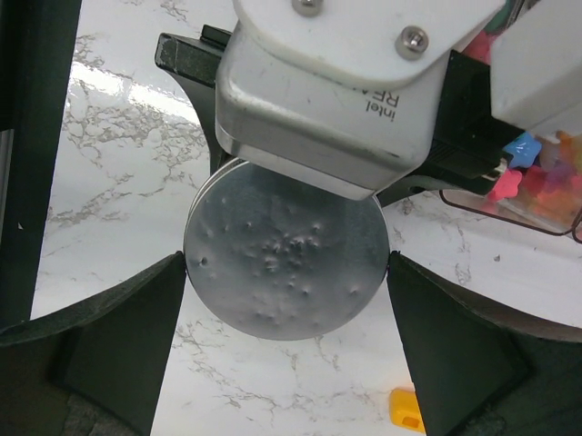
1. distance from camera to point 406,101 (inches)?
2.4 in, roughly.
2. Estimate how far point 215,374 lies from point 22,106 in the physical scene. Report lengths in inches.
Around 9.3 in, point to point.
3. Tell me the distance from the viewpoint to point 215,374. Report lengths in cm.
28.9 cm from the camera.
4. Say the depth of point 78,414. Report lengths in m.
That's 0.076 m.
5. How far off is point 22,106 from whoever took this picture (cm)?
Maybe 22.7 cm.
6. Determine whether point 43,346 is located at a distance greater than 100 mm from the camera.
no
